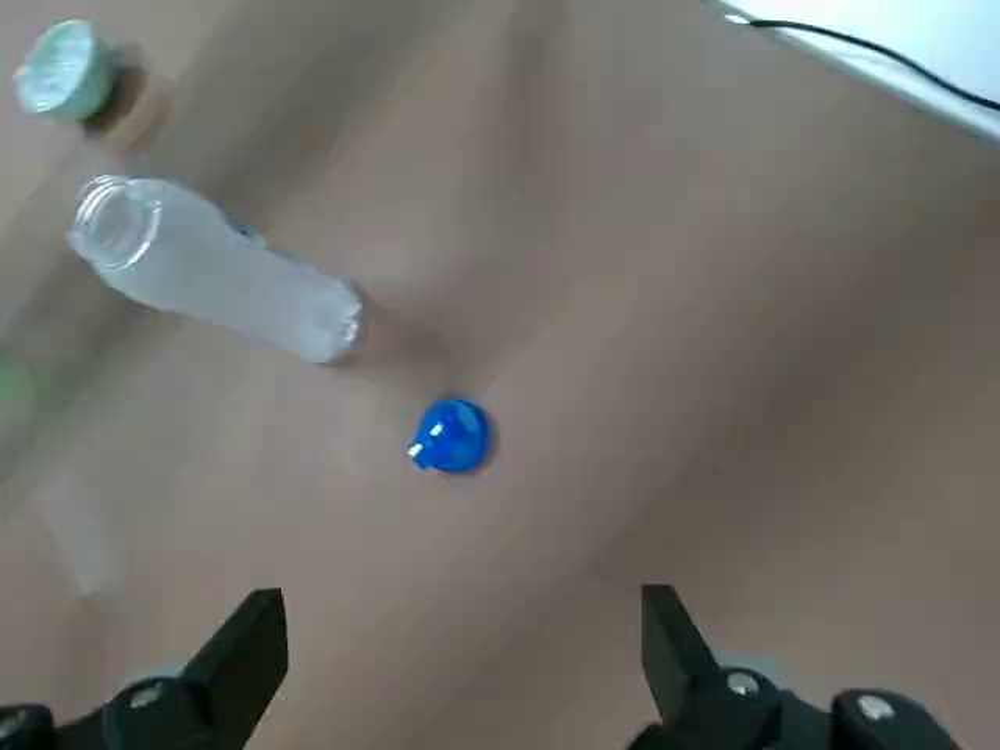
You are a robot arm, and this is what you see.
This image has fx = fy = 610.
<question>Is the bottle at (205,283) sitting left or right of the fingertips?</question>
<answer>left</answer>
<question>Along the gripper's pointing direction, how far is the fingertip plane from the bottle at (205,283)? Give it in centimeters. Leave out the unit.</question>
<answer>29.5</answer>
